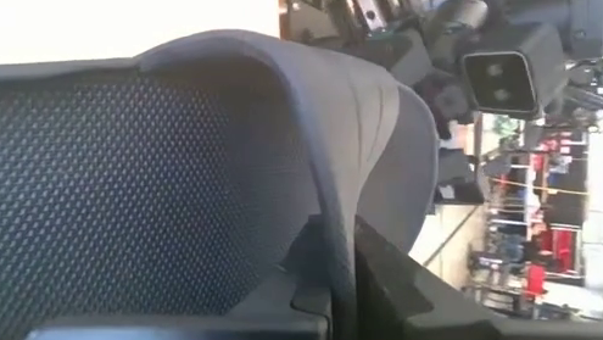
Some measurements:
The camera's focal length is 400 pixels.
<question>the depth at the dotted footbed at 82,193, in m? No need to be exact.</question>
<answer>0.10</answer>
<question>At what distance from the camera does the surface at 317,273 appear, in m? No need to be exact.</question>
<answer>0.07</answer>
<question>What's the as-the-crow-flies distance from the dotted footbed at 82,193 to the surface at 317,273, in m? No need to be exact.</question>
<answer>0.06</answer>
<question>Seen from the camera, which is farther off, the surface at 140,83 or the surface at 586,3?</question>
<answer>surface at 586,3</answer>
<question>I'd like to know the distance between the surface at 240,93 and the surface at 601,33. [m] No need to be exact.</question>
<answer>0.28</answer>
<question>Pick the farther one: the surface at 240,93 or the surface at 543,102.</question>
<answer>surface at 543,102</answer>
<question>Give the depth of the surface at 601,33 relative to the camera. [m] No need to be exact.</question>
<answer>0.27</answer>
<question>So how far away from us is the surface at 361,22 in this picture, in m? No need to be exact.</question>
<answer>0.27</answer>
